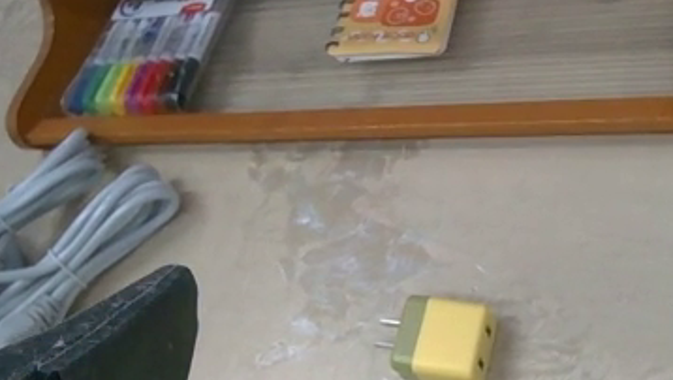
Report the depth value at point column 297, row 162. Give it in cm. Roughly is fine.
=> I'd estimate 55 cm.
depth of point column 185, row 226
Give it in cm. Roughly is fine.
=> About 56 cm from the camera.
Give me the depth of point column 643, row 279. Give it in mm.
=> 402 mm, roughly.
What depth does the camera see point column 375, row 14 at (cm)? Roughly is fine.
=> Point column 375, row 14 sits about 55 cm away.
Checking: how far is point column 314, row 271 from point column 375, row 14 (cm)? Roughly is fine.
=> Estimated: 18 cm.
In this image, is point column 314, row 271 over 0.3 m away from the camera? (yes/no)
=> yes
